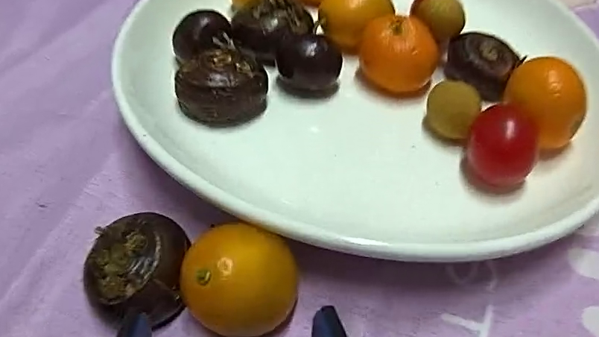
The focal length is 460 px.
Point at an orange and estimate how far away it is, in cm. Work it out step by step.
Location: (240, 270)
Endpoints: (179, 281), (296, 281)
Size in pixels = 296 − 179 = 117 px
Actual size ≈ 3.5 cm
Distance = focal length × actual size ÷ size in pixels = 460 × 3.5 ÷ 117 = 13.8 cm
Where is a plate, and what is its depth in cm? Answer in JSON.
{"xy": [348, 172], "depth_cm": 17.9}
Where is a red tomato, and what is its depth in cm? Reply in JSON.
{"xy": [501, 142], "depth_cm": 14.9}
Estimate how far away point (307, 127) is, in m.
0.20
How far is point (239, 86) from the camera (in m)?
0.19
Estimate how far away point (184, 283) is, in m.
0.14
